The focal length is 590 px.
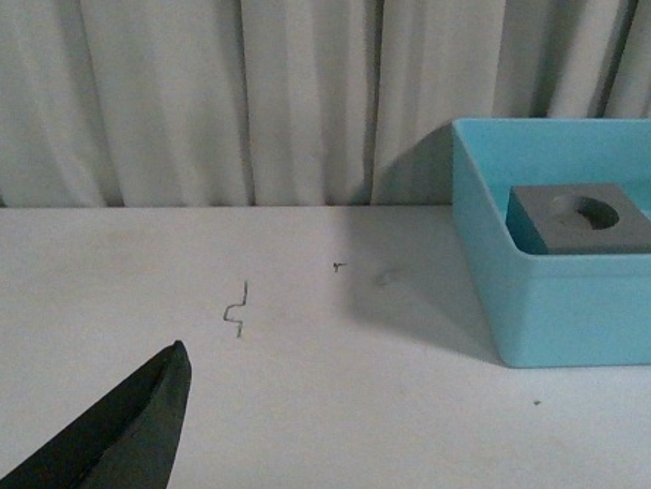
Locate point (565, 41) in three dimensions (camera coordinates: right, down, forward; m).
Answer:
(0.218, -0.184, 0.512)

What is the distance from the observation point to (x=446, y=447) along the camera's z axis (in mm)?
365

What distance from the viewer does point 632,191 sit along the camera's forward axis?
0.581 m

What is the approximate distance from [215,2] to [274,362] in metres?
0.302

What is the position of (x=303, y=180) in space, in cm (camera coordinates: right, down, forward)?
(-2.2, -6.5, 60.0)

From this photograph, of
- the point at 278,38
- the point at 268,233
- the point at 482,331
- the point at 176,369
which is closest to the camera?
the point at 176,369

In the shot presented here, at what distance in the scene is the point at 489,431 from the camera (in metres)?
0.374

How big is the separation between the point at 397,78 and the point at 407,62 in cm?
1.8

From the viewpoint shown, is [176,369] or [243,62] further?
[243,62]

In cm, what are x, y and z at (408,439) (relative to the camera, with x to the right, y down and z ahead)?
(5.3, 12.4, 37.1)

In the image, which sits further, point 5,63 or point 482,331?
point 5,63

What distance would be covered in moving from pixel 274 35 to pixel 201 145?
5.41 inches

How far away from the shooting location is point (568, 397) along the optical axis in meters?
0.394

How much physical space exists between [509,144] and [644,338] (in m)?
0.231

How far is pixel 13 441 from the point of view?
1.254 feet

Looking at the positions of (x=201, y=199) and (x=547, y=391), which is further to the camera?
(x=201, y=199)

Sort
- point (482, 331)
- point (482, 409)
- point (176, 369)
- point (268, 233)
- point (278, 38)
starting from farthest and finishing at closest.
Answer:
point (268, 233) → point (278, 38) → point (482, 331) → point (482, 409) → point (176, 369)

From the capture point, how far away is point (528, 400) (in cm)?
39.3

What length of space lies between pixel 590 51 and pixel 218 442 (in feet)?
1.481

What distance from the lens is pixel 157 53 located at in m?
0.515

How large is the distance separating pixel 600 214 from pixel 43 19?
1.603ft

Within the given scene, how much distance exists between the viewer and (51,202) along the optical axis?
24.39 inches

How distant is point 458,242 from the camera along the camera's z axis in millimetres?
555
